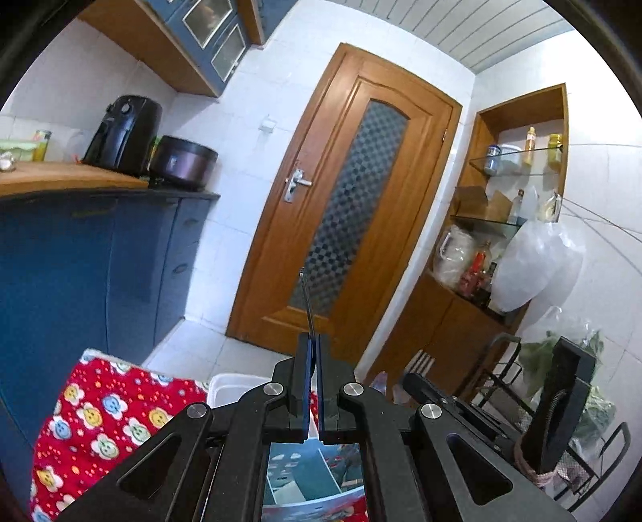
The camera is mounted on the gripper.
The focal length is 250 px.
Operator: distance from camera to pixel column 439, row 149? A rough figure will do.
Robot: 48 inches or so.
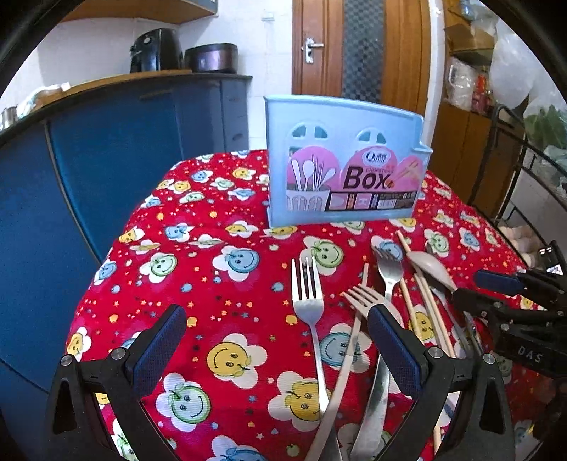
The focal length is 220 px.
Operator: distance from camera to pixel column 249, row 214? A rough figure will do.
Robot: 11 inches or so.
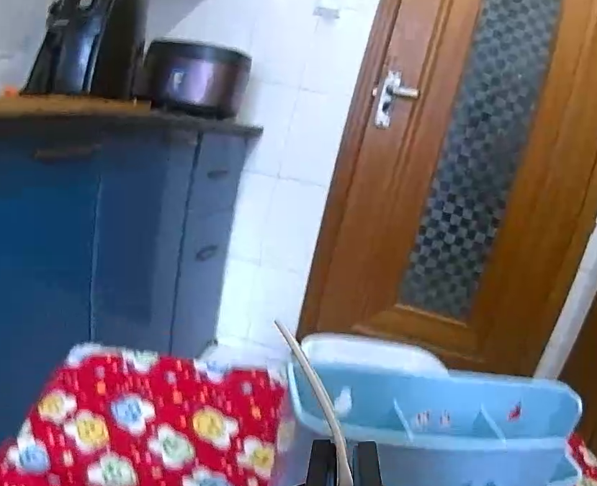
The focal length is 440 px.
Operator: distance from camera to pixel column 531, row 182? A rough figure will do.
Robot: 50 inches or so.
